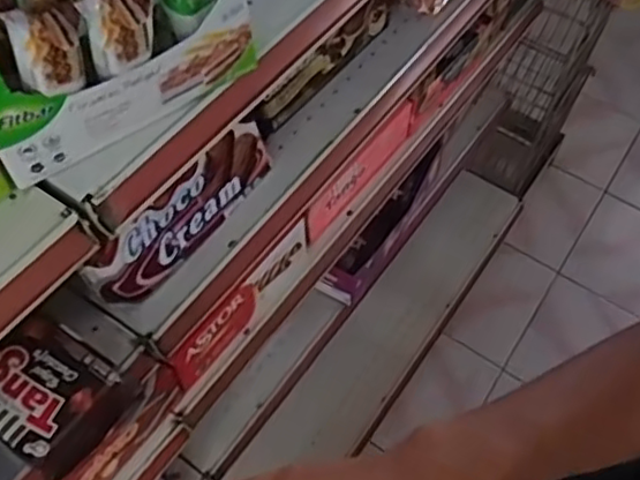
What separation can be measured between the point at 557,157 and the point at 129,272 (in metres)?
1.46

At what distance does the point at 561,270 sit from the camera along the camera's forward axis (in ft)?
5.57

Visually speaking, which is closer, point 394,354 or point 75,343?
point 75,343

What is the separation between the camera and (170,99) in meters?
0.47

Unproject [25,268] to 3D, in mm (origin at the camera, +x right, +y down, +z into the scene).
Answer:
(-176, 17, 439)

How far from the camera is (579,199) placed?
1.78m

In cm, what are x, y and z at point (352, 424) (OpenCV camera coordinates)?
(6.4, 34.9, 136.2)

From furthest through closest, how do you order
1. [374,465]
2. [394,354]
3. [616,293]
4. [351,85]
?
[616,293]
[394,354]
[351,85]
[374,465]

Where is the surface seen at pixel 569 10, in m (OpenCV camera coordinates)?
(0.451, -0.414, 1.237)

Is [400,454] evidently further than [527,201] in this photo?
No

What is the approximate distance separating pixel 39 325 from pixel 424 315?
100.7cm

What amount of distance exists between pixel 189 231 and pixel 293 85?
0.637ft

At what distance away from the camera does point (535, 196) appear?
1.77 metres

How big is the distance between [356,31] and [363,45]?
0.77 inches

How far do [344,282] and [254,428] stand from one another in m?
0.25

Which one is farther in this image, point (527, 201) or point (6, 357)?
point (527, 201)

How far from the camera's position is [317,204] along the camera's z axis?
2.801ft

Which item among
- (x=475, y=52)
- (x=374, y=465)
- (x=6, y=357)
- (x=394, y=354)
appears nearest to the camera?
(x=374, y=465)

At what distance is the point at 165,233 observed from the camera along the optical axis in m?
0.63

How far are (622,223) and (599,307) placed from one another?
0.26 m

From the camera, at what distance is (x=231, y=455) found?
1.03 meters

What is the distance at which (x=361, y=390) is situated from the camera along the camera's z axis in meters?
1.39

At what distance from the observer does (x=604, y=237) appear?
175.9 cm
